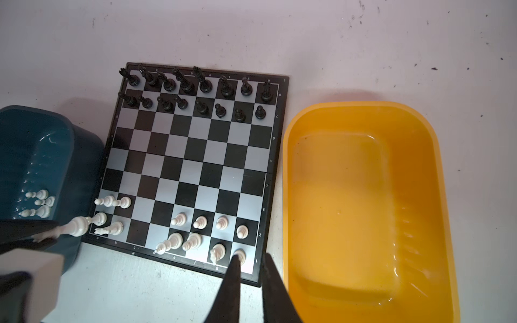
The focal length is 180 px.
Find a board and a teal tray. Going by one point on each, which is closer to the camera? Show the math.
Board: at (195, 156), depth ≈ 27.6 cm
Teal tray: at (42, 145), depth ≈ 32.7 cm
Compare the depths: 27.6 < 32.7
Closer: board
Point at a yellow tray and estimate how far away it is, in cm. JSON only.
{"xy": [349, 196], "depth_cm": 25.4}
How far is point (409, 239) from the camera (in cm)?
22.2
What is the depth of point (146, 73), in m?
0.287
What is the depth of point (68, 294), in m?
0.287
